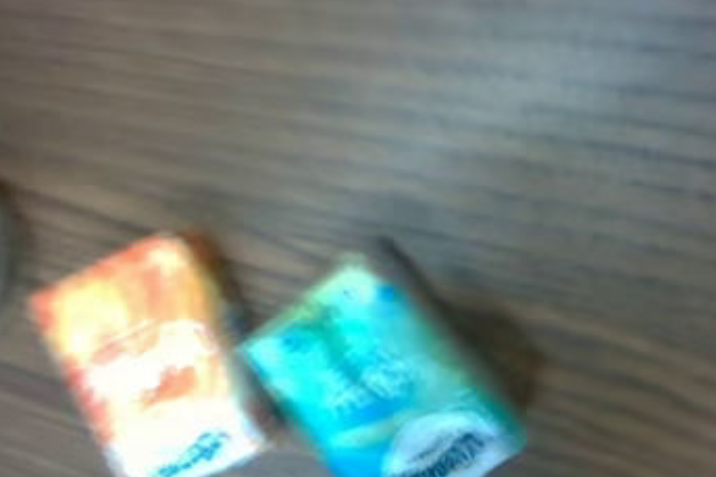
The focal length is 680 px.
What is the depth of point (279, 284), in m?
0.224
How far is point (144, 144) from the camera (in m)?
0.224
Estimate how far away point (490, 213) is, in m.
0.208
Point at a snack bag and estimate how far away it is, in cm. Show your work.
Pixel: (132, 315)
Opposite edges: (106, 262), (212, 472)
Size in pixels = √((212 - 106)² + (472 - 262)²) = 235 px
Real size ≈ 7.2 cm
Depth = focal length · real size / size in pixels = 680 · 7.2 / 235 = 20.8 cm
